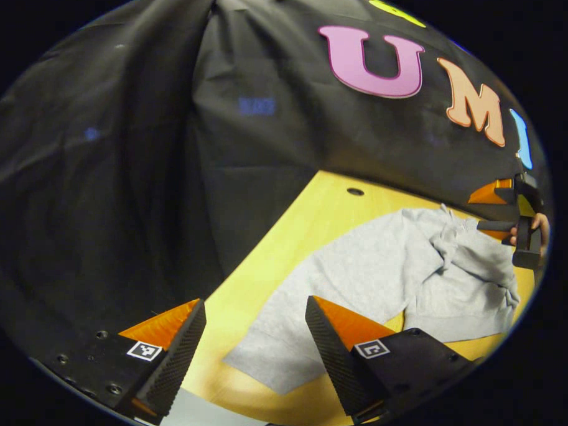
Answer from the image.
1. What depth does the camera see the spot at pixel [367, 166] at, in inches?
24.8in
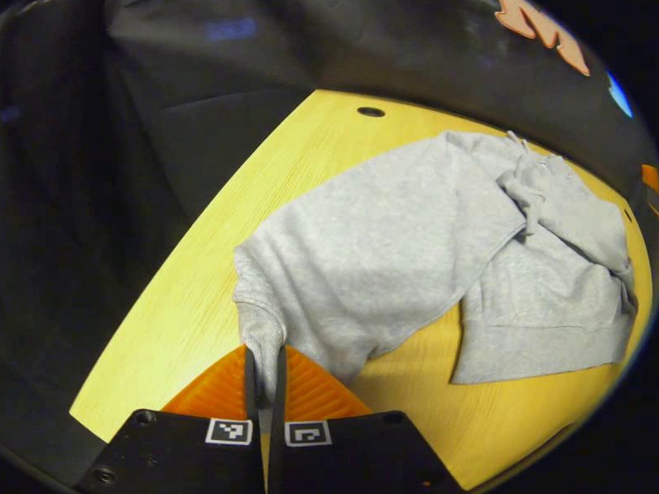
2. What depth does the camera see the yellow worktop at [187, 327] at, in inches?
6.5in
